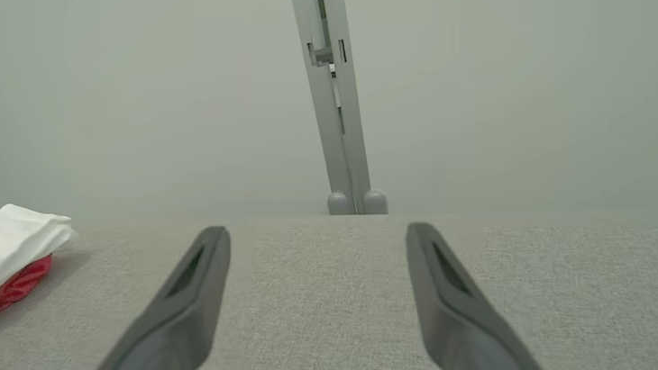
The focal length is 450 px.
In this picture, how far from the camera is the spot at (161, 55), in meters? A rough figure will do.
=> 0.77 m.
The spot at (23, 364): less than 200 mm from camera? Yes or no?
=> No.
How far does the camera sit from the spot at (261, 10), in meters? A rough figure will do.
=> I'd estimate 0.70 m.
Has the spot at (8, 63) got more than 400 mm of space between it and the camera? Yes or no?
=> Yes.
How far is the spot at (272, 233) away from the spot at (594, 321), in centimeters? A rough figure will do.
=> Best guess: 28 cm.
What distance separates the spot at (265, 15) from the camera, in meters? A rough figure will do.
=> Estimated at 0.70 m.
